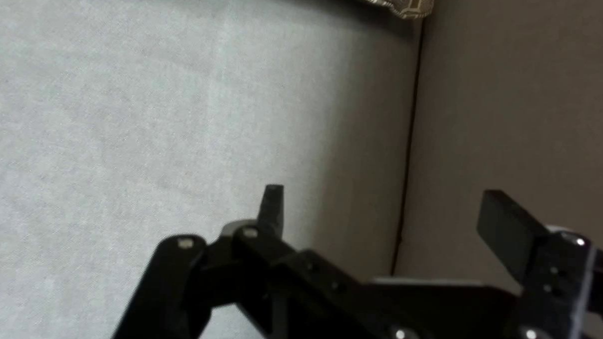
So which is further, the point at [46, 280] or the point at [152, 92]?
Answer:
The point at [152, 92] lies farther out.
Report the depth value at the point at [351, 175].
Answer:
I'd estimate 47.2 cm.
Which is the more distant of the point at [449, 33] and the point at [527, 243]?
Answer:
I'd go with the point at [449, 33].
